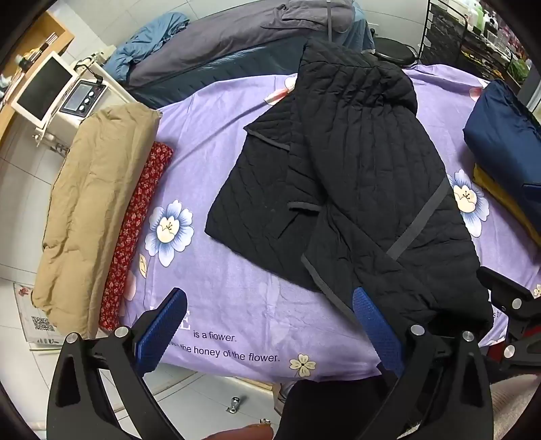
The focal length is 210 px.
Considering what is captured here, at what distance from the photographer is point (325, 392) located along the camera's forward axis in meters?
0.22

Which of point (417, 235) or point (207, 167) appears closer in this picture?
point (417, 235)

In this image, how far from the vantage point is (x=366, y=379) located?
218 millimetres

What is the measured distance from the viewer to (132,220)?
0.38m

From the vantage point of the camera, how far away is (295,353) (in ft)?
0.84

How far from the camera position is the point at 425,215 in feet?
0.59

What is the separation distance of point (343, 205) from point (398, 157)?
0.10 m

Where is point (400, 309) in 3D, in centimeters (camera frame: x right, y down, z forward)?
(13.5, 8.4, 17.1)

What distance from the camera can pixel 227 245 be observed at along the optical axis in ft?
1.07

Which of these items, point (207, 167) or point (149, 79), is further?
point (149, 79)

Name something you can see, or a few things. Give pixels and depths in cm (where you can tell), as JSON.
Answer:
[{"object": "red floral cloth", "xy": [139, 230], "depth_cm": 39.8}, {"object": "black wire rack", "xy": [473, 37]}, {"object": "monitor", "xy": [44, 88]}]

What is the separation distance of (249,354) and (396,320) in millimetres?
271

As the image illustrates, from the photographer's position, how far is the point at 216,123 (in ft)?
1.47

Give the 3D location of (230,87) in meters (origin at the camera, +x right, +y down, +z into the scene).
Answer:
(-0.108, -0.381, 0.465)

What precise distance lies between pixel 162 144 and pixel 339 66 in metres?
0.41

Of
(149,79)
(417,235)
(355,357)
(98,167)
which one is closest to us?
(417,235)

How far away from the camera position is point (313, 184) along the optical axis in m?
0.27

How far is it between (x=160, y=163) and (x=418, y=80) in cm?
64.2
